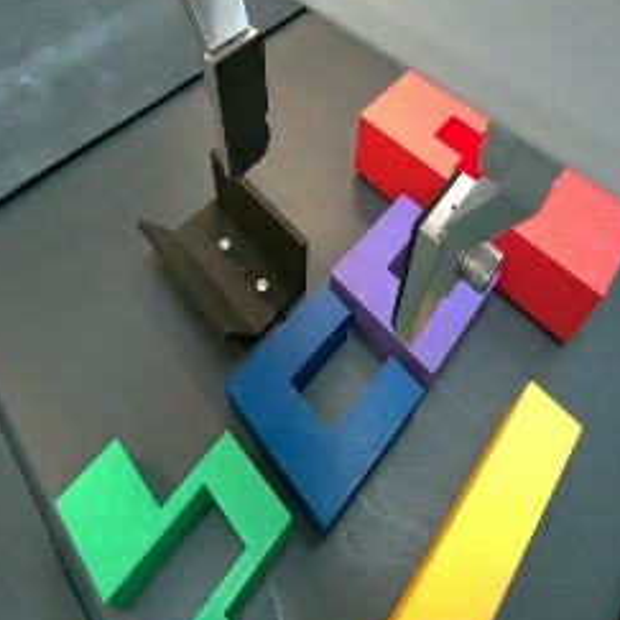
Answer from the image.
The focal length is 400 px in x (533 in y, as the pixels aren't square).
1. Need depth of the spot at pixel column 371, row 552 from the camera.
Around 26.1 cm
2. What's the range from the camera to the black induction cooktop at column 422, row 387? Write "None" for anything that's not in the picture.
None
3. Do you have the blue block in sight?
Yes
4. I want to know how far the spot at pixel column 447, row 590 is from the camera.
Around 21.9 cm
